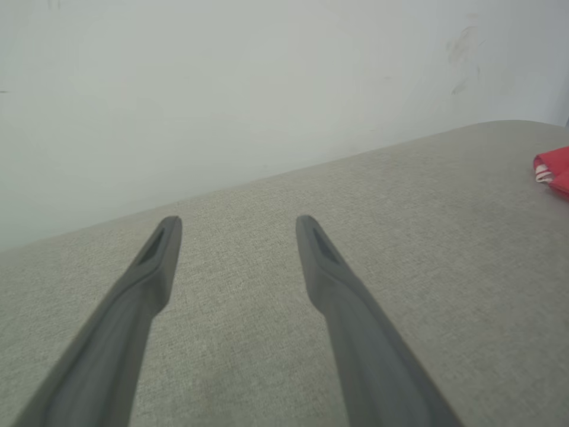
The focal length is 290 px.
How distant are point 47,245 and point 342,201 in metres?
0.344

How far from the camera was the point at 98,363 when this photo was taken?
0.195 ft

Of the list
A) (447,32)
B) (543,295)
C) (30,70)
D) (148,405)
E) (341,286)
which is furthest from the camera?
(447,32)

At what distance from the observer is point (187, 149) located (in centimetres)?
48.8

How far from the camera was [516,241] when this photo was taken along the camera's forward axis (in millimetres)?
247

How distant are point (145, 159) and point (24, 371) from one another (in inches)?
14.34

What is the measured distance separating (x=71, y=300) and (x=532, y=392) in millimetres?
304

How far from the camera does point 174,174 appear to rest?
1.633ft

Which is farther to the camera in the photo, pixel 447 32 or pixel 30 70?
pixel 447 32

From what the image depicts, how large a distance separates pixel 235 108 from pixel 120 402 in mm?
487

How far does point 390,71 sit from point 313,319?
56.3 cm

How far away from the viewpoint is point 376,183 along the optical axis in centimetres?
34.6

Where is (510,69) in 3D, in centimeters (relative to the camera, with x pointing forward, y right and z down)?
(71.8, 53.9, -34.5)

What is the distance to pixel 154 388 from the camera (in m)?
0.157

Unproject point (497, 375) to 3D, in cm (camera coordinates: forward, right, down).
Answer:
(16.1, 11.1, 8.5)

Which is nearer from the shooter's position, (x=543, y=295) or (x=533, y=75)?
(x=543, y=295)

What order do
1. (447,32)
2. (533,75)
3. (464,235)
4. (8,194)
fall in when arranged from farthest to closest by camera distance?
(533,75) → (447,32) → (8,194) → (464,235)

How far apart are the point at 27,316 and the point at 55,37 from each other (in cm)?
36.8

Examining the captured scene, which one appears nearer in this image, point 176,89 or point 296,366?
point 296,366

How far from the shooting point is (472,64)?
0.664 metres

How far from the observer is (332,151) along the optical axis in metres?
0.616

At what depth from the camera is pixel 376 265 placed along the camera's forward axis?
23.1 cm

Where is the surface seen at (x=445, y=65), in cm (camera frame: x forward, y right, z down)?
(63.4, 34.1, -31.5)
